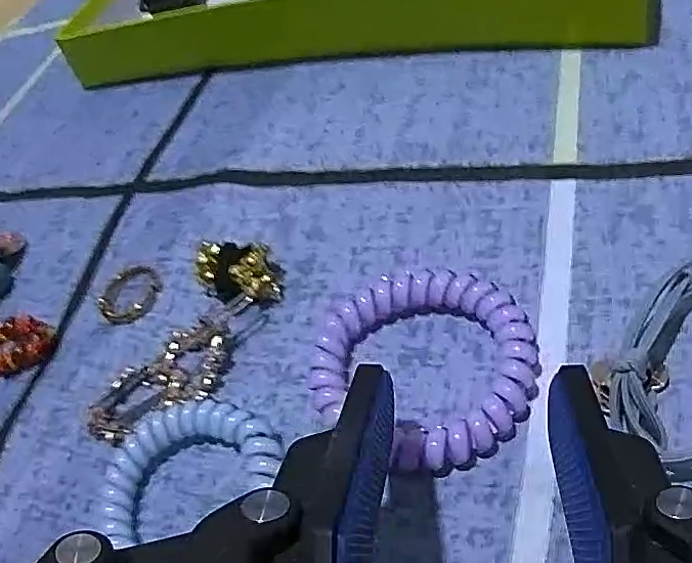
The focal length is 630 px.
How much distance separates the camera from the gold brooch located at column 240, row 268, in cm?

I'd estimate 17.5 centimeters.

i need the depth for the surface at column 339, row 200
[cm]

It's about 19.1 centimeters away.

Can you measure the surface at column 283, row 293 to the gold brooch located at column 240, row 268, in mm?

Somewhere around 14 millimeters.

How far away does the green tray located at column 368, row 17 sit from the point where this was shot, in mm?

Close to 221 millimeters.

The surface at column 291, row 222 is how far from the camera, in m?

0.192 meters, roughly.

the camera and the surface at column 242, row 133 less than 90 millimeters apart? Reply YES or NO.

NO.

